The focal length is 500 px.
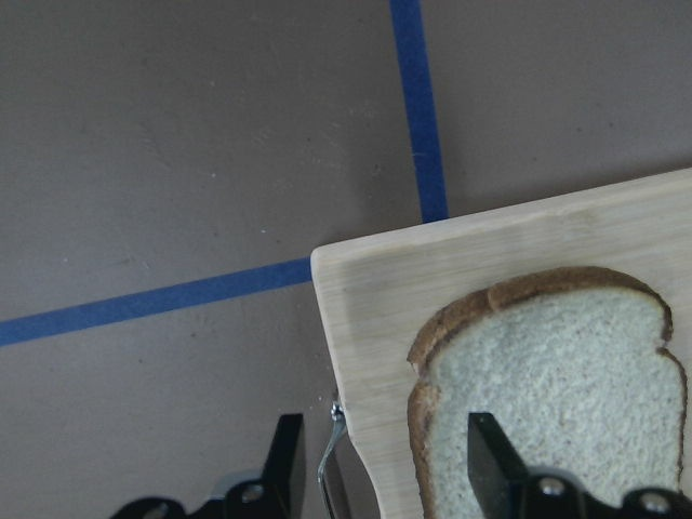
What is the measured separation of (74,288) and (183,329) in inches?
1.67

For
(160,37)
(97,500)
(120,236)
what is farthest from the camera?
(97,500)

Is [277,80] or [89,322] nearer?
[277,80]

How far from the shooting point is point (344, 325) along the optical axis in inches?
7.22

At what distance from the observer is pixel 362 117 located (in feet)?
0.570

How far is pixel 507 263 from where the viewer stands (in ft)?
0.592

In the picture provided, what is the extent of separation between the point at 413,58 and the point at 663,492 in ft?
0.458

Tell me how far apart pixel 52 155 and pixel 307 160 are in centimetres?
8.7

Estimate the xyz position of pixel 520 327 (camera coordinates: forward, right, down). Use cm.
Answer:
(17.5, 6.0, 2.4)

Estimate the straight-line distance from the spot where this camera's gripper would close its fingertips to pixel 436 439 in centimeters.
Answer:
3.6

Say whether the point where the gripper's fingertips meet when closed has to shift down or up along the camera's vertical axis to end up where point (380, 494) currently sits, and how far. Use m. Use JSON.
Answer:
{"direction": "down", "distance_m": 0.042}

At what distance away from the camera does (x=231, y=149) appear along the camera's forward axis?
0.175m

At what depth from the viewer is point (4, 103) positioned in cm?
16.5

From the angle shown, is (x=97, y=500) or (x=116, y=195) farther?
(x=97, y=500)

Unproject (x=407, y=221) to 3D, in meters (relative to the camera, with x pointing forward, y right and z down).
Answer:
(0.187, 0.022, -0.014)

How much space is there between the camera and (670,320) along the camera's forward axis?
17.7cm

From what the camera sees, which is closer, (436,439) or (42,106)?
(42,106)

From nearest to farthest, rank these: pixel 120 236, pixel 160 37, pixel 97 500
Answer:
pixel 160 37 → pixel 120 236 → pixel 97 500

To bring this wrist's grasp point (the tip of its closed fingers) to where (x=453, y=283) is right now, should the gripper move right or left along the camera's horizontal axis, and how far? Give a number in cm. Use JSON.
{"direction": "right", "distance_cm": 2.6}

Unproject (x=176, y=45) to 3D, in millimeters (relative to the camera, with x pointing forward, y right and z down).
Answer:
(163, -56, -69)

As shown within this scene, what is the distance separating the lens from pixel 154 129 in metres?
0.171

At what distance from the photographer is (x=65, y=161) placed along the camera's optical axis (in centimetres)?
17.2

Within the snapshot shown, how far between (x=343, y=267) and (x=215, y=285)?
0.051 m

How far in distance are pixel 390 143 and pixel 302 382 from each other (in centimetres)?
10.2

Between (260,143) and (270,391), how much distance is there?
0.101 m

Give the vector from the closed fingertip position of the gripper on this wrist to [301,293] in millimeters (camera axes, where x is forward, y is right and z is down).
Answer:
(34, -30, -44)

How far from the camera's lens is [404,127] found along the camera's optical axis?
176mm
